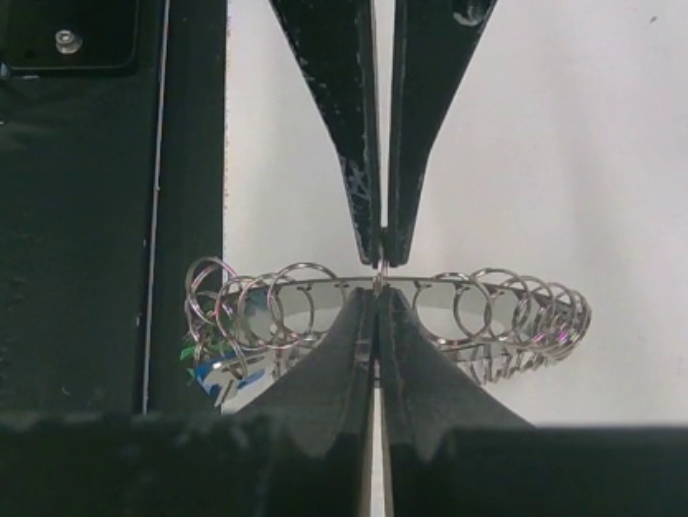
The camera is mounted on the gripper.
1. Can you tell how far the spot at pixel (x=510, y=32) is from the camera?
The depth is 38.7 centimetres.
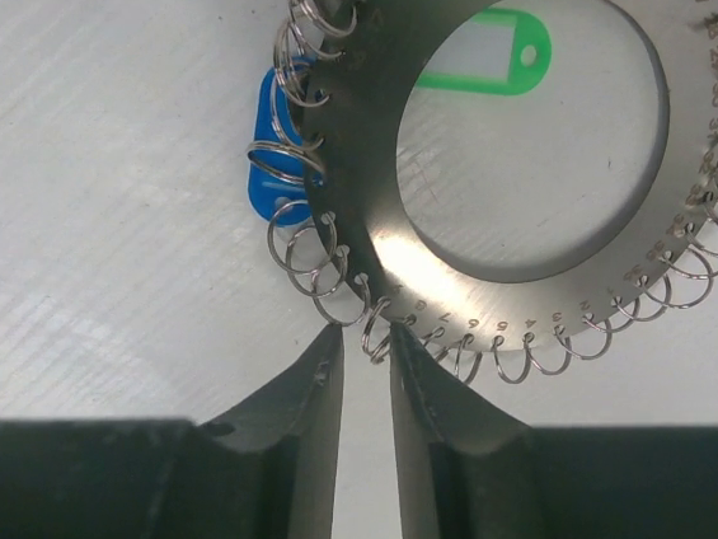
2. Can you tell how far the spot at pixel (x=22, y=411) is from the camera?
The depth is 18.2 centimetres.
